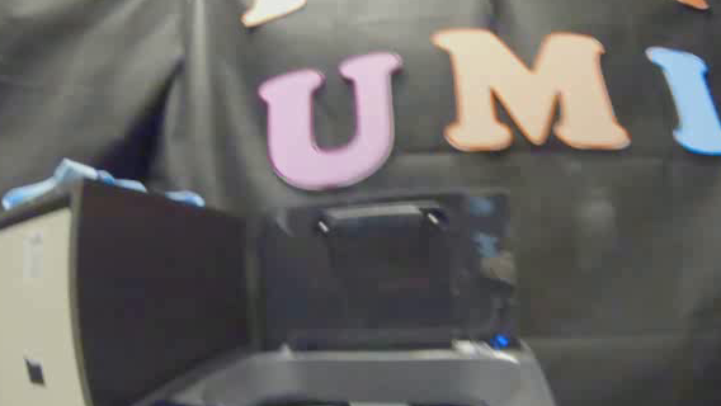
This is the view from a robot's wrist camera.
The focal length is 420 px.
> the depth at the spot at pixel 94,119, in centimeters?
77.7cm.
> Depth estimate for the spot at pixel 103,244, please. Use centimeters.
33.9cm.
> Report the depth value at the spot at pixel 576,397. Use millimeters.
578mm.
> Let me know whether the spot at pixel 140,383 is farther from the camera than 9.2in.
Yes.
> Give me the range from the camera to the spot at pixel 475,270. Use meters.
0.486m.
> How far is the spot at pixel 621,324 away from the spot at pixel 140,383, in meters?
0.720m.
